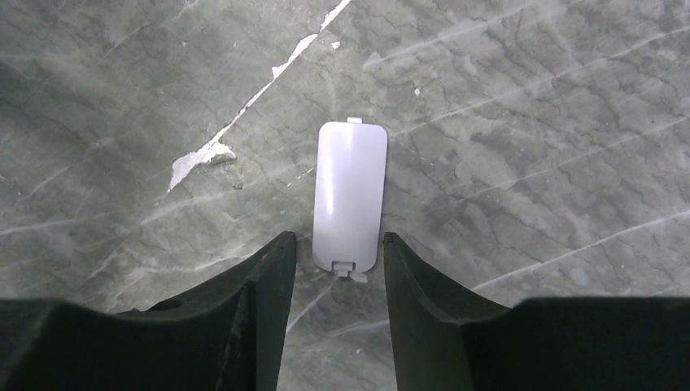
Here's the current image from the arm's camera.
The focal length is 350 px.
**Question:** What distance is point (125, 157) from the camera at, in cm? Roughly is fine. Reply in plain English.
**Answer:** Around 15 cm.

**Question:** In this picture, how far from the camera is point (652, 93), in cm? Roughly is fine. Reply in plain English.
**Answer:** It's roughly 14 cm from the lens.

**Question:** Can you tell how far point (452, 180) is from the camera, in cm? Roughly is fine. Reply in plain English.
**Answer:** It's about 15 cm away.

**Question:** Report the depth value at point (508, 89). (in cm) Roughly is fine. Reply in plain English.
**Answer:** Roughly 14 cm from the viewpoint.

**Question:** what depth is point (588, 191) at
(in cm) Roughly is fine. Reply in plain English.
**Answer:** Close to 15 cm.

